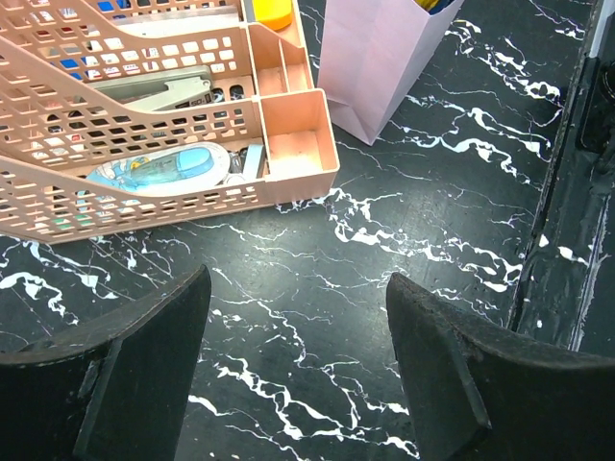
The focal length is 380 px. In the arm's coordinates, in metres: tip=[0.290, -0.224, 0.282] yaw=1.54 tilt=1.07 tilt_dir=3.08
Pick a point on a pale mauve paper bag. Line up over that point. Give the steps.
Pale mauve paper bag: pixel (379, 42)
Spot straight below the gripper: (285, 297)
Gap right in the picture ≈ 0.068 m
Gap up in the picture ≈ 0.194 m
Picture right, in the arm's axes = (cos(yaw), sin(yaw)) = (cos(1.54), sin(1.54)) = (0.031, 1.000)
Picture up, in the arm's axes = (-sin(yaw), cos(yaw)) = (-1.000, 0.031)
Move = gap right × picture right + gap up × picture up = 0.068 × (0.031, 1.000) + 0.194 × (-1.000, 0.031) = (-0.192, 0.074) m
New position = tip + move = (0.290, -0.224) + (-0.192, 0.074) = (0.098, -0.150) m
Distance to move = √((-0.192)² + 0.074²) = 0.206 m
Lined up before the move (within 0.02 m)? 0.206 ≥ 0.02, so no
